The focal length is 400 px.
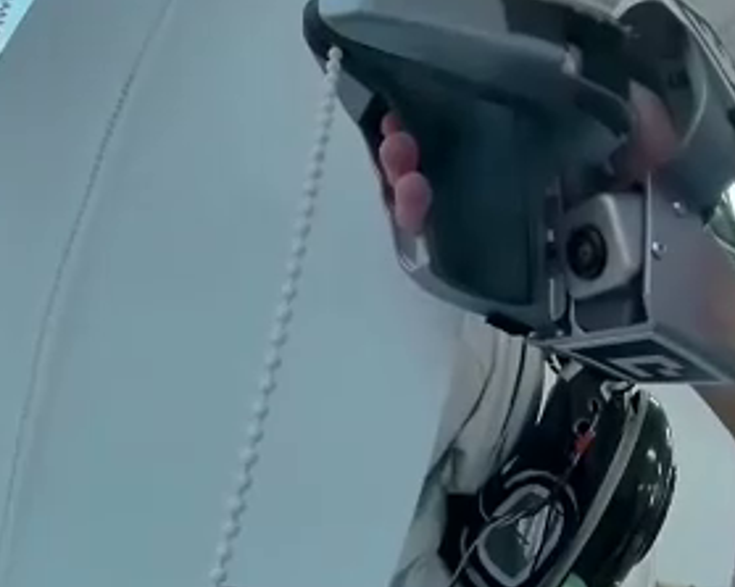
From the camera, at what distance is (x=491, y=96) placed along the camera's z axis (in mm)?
135

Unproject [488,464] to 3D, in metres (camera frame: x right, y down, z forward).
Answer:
(0.188, 0.235, 0.574)

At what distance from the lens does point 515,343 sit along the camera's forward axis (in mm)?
620

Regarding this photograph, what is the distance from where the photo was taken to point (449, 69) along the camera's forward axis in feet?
0.429

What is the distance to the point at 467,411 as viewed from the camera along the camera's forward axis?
580 mm

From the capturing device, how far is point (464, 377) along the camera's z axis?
1.919 feet

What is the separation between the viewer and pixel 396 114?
0.140 metres

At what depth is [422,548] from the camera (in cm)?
54.1

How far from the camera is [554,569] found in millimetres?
470

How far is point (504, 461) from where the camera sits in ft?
1.886
